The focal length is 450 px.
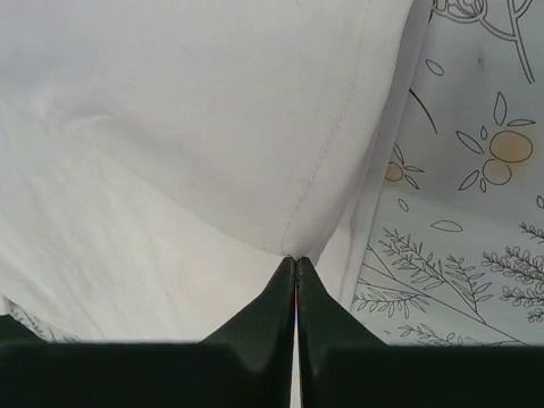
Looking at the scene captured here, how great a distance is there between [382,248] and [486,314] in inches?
1.94

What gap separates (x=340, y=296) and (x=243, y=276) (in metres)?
0.057

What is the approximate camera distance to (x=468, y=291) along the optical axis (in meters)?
0.174

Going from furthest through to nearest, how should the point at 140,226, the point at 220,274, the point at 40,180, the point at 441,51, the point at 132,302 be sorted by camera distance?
the point at 132,302 → the point at 40,180 → the point at 140,226 → the point at 220,274 → the point at 441,51

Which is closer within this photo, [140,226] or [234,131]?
[234,131]

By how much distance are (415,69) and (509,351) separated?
128 mm

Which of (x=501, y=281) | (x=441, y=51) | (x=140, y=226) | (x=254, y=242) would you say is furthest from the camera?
(x=140, y=226)

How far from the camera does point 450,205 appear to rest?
16.0cm

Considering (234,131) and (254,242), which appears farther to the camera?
(254,242)

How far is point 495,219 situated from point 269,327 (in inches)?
4.16

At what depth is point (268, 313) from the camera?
9.5 centimetres

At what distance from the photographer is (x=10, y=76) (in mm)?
265

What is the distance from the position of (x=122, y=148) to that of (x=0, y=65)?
0.315 feet

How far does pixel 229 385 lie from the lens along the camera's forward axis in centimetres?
3.9

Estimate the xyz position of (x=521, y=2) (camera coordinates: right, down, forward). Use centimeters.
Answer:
(6.9, -5.6, 11.9)

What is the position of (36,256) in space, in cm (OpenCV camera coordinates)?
(-19.4, 4.3, 38.0)

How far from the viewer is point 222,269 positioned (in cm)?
25.2

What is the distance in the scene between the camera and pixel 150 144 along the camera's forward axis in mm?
218

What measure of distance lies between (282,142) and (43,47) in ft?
0.471

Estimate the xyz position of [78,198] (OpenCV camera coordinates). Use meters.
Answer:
(-0.125, -0.004, 0.297)

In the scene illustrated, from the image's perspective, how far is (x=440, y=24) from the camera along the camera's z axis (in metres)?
0.133

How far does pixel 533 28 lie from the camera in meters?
0.121
